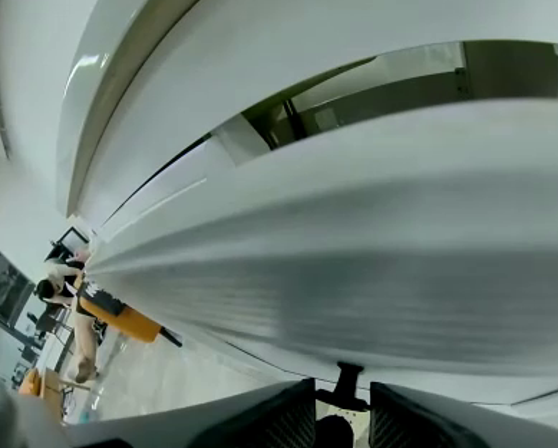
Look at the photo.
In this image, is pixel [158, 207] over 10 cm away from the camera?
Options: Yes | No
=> Yes
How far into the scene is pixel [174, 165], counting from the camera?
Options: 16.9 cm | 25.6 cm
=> 25.6 cm
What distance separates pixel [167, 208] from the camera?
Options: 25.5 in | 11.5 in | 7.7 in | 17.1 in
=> 11.5 in
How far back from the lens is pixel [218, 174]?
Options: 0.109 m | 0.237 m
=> 0.237 m
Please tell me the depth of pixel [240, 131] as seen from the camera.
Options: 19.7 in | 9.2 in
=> 9.2 in
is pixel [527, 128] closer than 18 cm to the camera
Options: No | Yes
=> Yes
